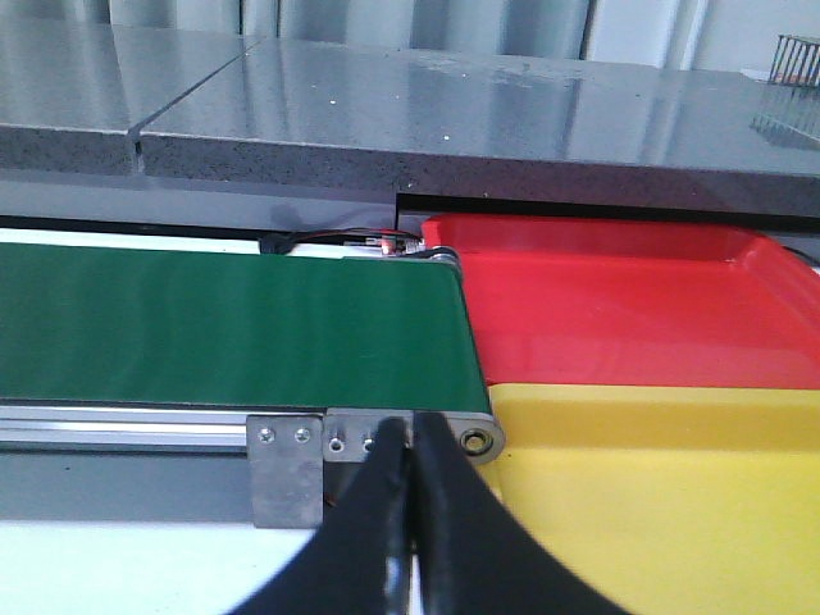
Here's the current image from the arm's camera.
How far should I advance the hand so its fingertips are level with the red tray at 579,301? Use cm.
About 39.3 centimeters
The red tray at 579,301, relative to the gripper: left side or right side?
Right
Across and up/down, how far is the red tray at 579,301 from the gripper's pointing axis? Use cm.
14.4 centimeters right; 12.1 centimeters down
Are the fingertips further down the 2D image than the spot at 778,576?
No
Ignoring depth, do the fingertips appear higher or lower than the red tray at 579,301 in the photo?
Lower
